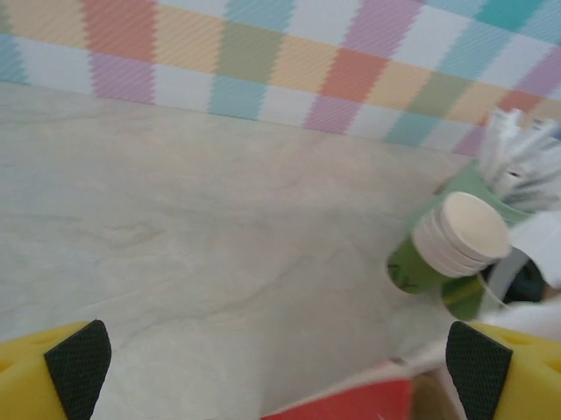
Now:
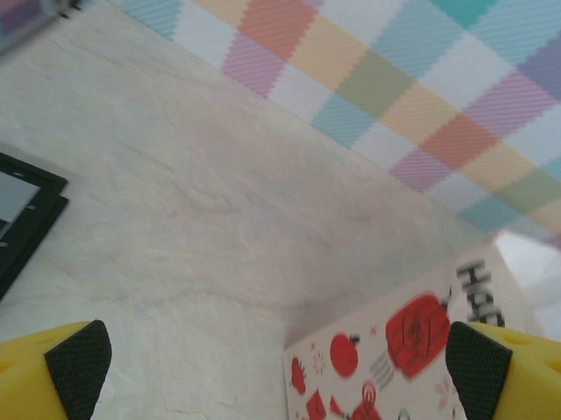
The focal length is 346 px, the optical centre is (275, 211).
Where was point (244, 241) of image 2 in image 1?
[178, 257]
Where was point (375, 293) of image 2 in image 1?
[326, 250]
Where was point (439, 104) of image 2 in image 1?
[317, 47]
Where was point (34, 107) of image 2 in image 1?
out of view
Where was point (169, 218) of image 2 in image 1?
[92, 268]
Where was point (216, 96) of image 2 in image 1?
[99, 124]
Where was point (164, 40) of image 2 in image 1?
[20, 88]
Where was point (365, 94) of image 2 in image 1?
[244, 64]
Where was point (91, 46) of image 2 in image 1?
out of view
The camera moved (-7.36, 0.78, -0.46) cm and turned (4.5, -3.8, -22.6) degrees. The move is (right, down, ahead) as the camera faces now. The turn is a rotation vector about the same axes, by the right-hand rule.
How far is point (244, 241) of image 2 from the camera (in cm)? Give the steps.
Same point in image 1: (178, 257)
Lens distortion: small
With the camera's turn undone = (178, 257) rotated by (-4.5, 3.8, 22.6) degrees = (186, 247)
Disparity in x = 186 - 244 = -58 px
Pixels from centre = 186 - 275 = -89 px
Depth = (focal length · move right - pixels from centre · move ahead) / disparity = (346 · (-7.36) - (-89) · (-0.46)) / (-58) = (-2546.56 - 40.94) / (-58) = -2587.5 / (-58) = 44.6 cm
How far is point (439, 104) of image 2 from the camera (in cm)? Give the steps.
Same point in image 1: (317, 47)
Lens distortion: small
With the camera's turn undone = (317, 47) rotated by (-4.5, 3.8, 22.6) degrees = (392, 109)
Disparity in x = 392 - 439 = -47 px
Pixels from centre = 392 - 275 = 117 px
Depth = (focal length · move right - pixels from centre · move ahead) / disparity = (346 · (-7.36) - 117 · (-0.46)) / (-47) = (-2546.56 - (-53.82)) / (-47) = -2492.74 / (-47) = 53.0 cm
